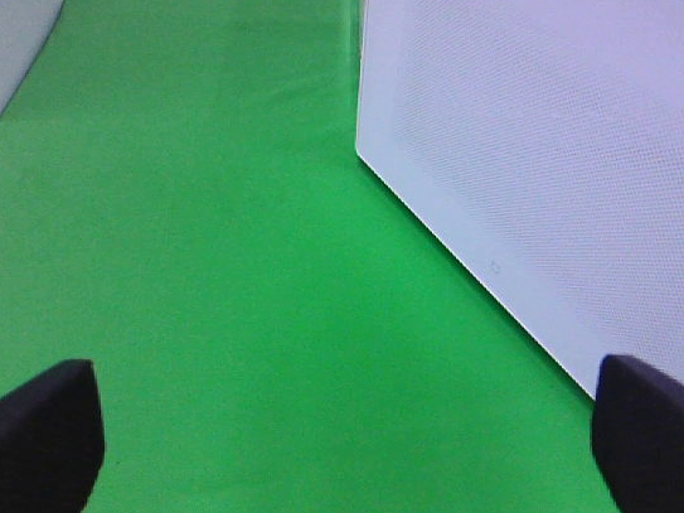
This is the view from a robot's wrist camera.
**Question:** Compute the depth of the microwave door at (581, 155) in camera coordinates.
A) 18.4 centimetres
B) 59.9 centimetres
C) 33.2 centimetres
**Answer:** C

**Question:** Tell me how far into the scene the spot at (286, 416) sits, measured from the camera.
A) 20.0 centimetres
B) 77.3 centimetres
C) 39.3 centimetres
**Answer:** C

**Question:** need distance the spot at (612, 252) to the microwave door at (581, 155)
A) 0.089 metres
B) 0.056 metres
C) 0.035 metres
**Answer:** B

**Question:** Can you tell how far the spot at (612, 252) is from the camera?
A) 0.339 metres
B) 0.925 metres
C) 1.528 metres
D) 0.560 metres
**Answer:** A

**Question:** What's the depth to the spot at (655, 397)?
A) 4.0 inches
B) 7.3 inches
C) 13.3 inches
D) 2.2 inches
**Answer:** A

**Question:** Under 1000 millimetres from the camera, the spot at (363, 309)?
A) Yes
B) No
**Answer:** A

